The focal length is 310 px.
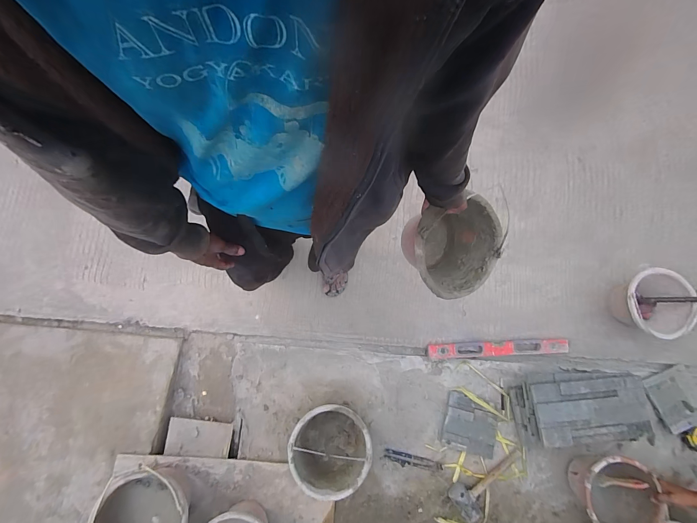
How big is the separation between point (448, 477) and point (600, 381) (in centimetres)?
64.5

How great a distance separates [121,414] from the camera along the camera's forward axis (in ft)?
3.759

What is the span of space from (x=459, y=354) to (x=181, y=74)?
4.122ft

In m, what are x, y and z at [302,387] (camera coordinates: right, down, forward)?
(-0.182, 0.500, 1.211)

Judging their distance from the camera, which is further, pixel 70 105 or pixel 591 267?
pixel 591 267

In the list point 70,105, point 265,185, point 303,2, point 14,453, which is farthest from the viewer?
point 14,453

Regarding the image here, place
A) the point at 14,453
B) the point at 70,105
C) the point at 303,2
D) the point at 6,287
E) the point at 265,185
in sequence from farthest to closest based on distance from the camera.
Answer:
the point at 6,287 > the point at 14,453 > the point at 265,185 > the point at 70,105 > the point at 303,2

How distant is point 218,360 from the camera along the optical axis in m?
1.247

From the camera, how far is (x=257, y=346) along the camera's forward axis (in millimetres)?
1245

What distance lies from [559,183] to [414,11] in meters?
1.477

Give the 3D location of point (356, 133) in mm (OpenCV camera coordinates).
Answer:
(6, -95, 226)

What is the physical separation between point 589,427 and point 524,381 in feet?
0.753

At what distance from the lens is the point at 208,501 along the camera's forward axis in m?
1.091

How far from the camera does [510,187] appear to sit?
4.438 ft

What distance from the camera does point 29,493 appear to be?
1.065 m

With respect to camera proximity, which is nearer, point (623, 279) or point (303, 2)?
point (303, 2)

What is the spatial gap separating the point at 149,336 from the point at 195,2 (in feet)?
4.483

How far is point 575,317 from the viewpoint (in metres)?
1.243

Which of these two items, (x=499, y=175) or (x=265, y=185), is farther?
(x=499, y=175)

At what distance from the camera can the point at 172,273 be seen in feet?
4.184

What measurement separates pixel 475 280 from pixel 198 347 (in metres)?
1.088

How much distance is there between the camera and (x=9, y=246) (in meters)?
1.325

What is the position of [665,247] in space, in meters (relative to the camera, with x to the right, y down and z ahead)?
(1.300, -0.057, 1.250)
